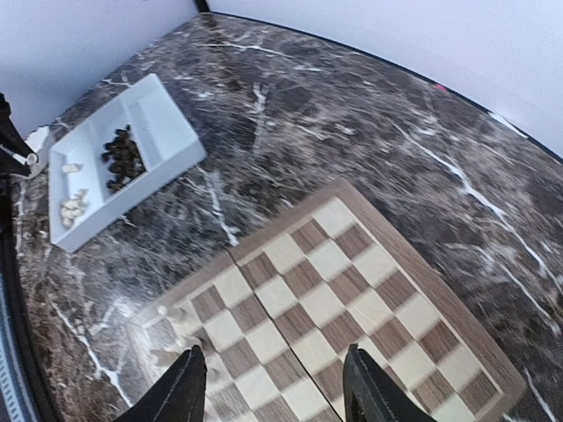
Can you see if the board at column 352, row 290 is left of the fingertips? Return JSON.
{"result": false}
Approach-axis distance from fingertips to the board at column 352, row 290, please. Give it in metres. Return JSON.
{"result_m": 0.137}
